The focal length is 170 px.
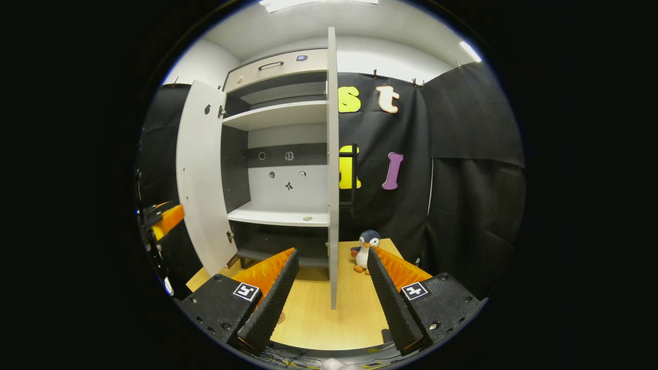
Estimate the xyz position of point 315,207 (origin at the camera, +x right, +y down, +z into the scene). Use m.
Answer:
(-0.040, 0.038, 0.812)

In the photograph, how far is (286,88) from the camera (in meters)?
0.599

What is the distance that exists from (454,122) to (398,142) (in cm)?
51.0

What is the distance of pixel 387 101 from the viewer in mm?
1015

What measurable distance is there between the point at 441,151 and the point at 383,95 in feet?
2.193

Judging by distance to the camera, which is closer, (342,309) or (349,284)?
(342,309)

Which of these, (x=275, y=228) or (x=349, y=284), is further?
(x=275, y=228)

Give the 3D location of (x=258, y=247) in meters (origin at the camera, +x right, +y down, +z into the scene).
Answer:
(-0.371, 0.299, 0.873)

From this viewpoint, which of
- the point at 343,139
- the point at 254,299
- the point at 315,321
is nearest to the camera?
the point at 254,299

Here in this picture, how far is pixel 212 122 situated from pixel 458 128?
149.0 centimetres

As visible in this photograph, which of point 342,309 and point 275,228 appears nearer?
point 342,309

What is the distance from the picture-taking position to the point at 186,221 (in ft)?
1.512

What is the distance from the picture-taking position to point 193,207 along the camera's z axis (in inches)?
19.69

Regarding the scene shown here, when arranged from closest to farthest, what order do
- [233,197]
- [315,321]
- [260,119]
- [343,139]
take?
[315,321] < [260,119] < [233,197] < [343,139]

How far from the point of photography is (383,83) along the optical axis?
0.977 meters

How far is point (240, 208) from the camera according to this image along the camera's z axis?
829 millimetres

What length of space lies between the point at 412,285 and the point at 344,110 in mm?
1214

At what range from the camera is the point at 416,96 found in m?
1.014

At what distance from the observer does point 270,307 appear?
0.074 meters

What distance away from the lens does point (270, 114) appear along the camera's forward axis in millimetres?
526

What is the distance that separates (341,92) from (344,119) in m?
0.264

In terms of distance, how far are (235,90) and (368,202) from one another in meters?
1.161

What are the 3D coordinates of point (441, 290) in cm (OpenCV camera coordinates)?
(6.6, 5.7, 6.4)
